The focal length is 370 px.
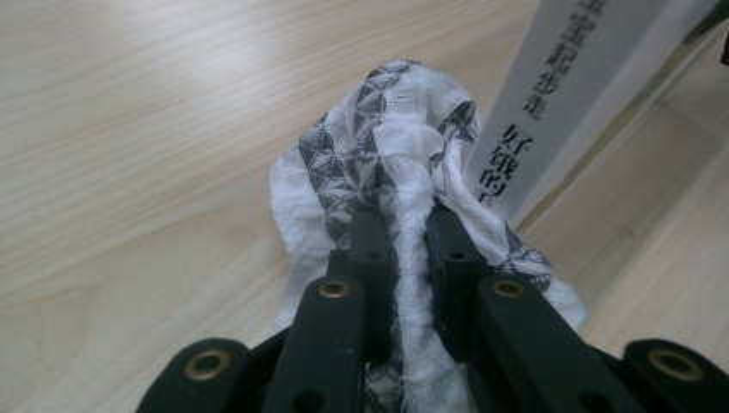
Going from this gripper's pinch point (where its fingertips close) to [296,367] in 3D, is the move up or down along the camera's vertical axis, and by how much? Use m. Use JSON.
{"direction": "down", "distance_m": 0.017}

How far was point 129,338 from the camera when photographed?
112 mm

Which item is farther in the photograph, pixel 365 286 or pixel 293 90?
pixel 293 90

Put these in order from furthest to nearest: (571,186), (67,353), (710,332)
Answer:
(571,186)
(710,332)
(67,353)

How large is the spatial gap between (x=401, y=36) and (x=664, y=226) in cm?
16.0

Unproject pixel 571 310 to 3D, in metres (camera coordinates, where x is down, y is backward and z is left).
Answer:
(0.027, -0.094, -0.053)

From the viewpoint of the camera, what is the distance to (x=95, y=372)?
10.6 centimetres

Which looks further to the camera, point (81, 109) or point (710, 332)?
point (81, 109)

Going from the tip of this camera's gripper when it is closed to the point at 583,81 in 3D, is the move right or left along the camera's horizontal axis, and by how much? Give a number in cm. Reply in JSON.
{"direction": "right", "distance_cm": 2.7}

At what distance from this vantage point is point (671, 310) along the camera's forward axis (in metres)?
0.13

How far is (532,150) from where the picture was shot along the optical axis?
8.0cm

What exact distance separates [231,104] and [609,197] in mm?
174

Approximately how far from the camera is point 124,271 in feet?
0.40

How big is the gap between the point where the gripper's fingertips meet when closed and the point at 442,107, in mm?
41

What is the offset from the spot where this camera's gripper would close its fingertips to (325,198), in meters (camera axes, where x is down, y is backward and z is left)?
(-0.009, 0.000, 0.022)

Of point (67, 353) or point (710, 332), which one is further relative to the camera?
point (710, 332)

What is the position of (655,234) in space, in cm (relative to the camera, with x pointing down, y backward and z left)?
(1.2, -15.2, -12.0)

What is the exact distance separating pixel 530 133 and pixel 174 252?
0.12 meters

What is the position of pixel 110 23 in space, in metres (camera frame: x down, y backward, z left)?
(-0.098, -0.198, 0.135)

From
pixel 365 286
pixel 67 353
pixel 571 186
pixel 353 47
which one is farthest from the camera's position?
pixel 353 47

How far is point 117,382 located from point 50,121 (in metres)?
0.12

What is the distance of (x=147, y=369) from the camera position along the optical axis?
108 mm

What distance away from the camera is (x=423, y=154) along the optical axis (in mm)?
103

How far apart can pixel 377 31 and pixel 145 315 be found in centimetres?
18.5

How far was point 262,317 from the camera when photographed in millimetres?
119

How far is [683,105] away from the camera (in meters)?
0.20

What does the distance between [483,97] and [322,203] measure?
121 millimetres
